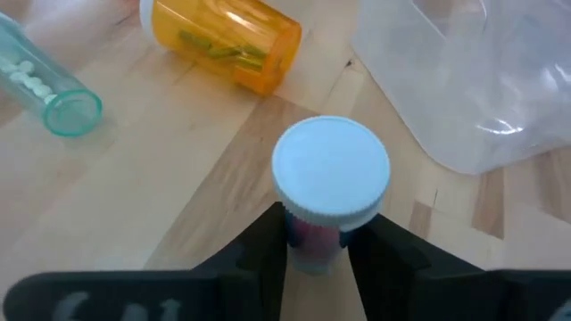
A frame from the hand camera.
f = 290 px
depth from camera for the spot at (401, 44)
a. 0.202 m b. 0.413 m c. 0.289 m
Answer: a
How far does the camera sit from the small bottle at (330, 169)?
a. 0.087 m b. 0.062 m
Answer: b
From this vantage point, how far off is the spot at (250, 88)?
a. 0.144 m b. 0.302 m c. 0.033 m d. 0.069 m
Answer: a
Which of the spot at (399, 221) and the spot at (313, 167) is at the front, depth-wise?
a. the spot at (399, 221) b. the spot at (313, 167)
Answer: b
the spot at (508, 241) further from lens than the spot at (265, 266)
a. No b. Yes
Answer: b
